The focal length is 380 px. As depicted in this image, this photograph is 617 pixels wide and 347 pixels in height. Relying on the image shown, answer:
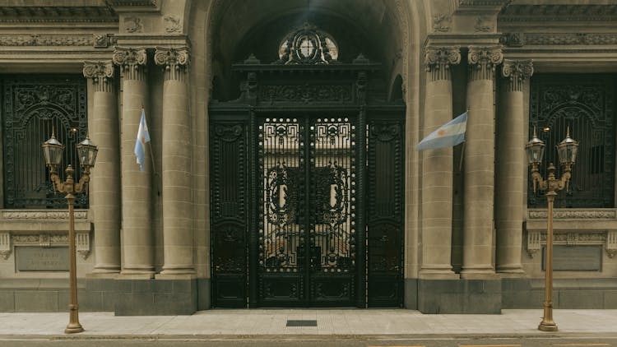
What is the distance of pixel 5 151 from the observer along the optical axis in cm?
1347

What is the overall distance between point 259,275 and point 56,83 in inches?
388

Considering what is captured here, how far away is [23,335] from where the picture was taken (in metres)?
9.92

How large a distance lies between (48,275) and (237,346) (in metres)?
8.24

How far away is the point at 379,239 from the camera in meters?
12.9

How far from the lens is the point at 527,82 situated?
13.1 m

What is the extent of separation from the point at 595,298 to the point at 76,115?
18.8 metres

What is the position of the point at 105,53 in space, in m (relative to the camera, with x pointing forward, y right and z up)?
(12.81, -6.81, 4.05)

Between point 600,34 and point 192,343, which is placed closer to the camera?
point 192,343

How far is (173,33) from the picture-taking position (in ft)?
39.3

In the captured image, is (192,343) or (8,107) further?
(8,107)

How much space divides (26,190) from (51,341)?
6.33 meters

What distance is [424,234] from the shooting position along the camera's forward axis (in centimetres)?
1216

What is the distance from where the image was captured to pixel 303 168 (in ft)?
42.5

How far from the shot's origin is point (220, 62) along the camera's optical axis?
1491cm

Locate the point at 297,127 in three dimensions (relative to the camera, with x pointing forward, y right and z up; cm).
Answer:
(1305, -38, 156)

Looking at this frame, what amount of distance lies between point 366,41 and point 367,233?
8.65 metres

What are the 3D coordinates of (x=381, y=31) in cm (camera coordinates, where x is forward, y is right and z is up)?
(1534, 293, 571)

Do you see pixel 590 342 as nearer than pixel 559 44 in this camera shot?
Yes

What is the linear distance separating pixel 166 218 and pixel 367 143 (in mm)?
6952

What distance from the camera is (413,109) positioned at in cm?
1266
